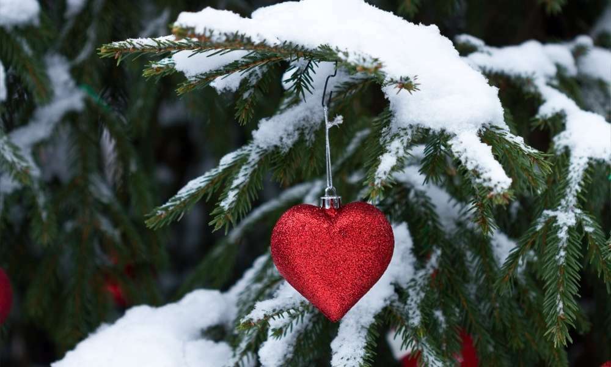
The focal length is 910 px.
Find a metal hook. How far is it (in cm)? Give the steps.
Pixel: (325, 87)
Edges: (323, 106), (335, 61)
Apparent span = √((335 - 323)² + (106 - 61)²) = 47 px
True span ≈ 2.9 cm
Distance = focal length × true span / apparent span = 910 × 2.9 / 47 = 56.1 cm
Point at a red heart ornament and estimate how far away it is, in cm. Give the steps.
Pixel: (332, 253)
Edges: (271, 255), (392, 249)
Apparent span = √((392 - 271)² + (255 - 249)²) = 121 px
True span ≈ 7.3 cm
Distance = focal length × true span / apparent span = 910 × 7.3 / 121 = 54.9 cm
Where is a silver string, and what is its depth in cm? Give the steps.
Pixel: (328, 150)
Edges: (323, 97), (325, 194)
Apparent span = √((325 - 323)² + (194 - 97)²) = 97 px
True span ≈ 5.9 cm
Distance = focal length × true span / apparent span = 910 × 5.9 / 97 = 55.4 cm
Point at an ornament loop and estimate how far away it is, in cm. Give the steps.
Pixel: (330, 188)
Edges: (330, 208), (336, 62)
Apparent span = √((336 - 330)² + (208 - 62)²) = 146 px
True span ≈ 8.9 cm
Distance = focal length × true span / apparent span = 910 × 8.9 / 146 = 55.5 cm
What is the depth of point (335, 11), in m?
0.551
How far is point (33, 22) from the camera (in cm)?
76.2
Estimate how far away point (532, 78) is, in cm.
71.1
